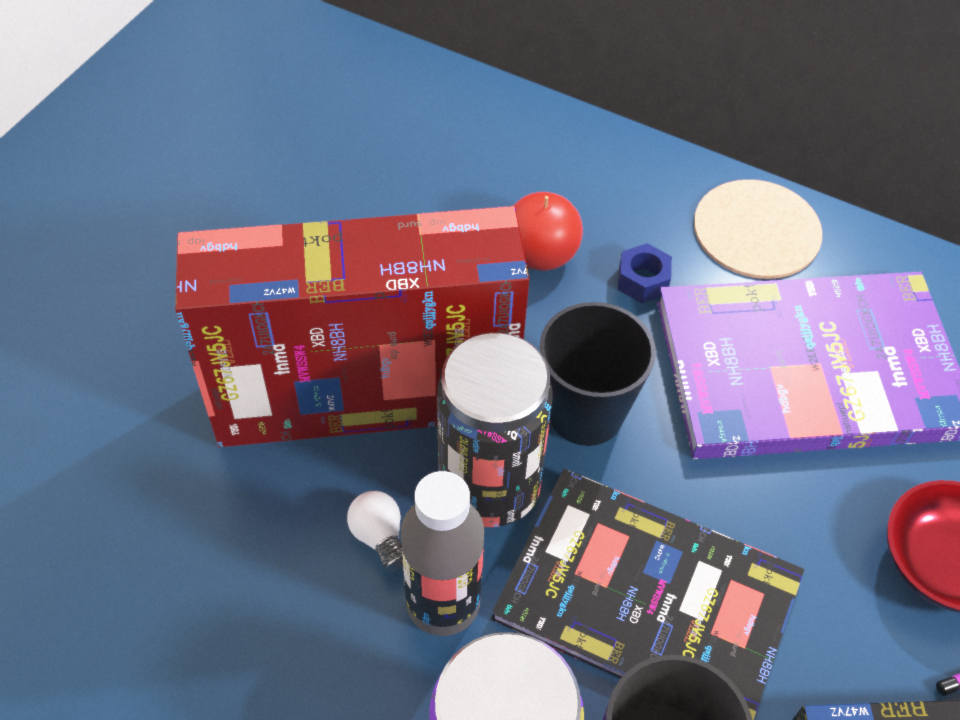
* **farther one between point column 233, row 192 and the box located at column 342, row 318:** point column 233, row 192
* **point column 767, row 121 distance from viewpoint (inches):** 47.9
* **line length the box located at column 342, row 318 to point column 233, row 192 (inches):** 11.5
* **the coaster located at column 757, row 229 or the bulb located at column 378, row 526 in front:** bulb
